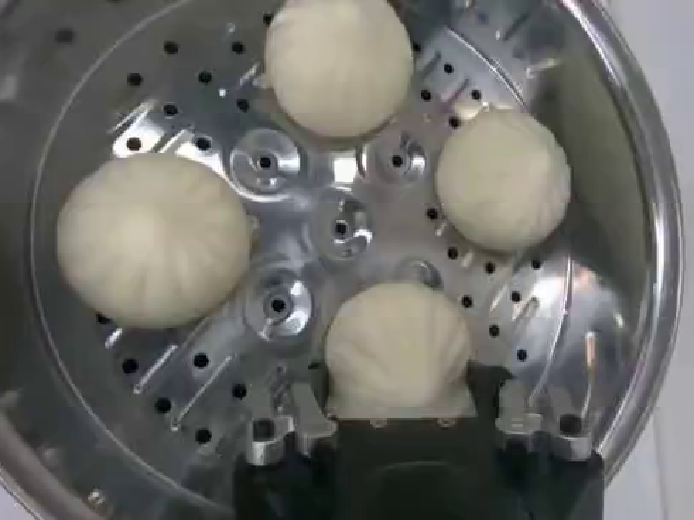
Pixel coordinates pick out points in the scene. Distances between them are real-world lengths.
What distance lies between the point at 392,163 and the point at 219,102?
95mm

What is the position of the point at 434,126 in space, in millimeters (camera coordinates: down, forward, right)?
(-77, 268, 51)

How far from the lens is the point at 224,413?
21.9 centimetres

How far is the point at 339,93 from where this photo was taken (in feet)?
0.737

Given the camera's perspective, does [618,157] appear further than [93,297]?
Yes

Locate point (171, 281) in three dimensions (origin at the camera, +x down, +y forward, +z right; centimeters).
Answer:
(0.9, 18.6, -6.7)

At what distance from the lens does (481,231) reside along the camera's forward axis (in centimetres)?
23.9

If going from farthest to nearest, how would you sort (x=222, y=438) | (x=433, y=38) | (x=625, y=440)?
(x=433, y=38) > (x=222, y=438) > (x=625, y=440)

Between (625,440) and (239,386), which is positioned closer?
(625,440)

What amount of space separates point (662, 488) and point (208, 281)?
0.374 metres

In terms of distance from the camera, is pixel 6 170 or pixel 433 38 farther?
pixel 433 38

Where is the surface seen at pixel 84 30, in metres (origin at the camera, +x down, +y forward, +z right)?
(-0.104, 0.222, -0.119)

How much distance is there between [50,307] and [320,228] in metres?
0.125

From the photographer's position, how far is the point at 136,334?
0.216 m

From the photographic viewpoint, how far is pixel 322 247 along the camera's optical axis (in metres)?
0.243

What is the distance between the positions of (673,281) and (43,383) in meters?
0.272

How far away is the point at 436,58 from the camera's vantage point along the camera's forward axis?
273 millimetres

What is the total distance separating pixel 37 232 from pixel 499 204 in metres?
0.213

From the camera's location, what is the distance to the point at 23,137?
0.683ft

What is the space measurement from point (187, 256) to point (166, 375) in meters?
0.064

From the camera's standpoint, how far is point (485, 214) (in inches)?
9.22

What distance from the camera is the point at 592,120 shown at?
23.6 cm

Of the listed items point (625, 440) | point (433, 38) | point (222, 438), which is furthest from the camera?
point (433, 38)
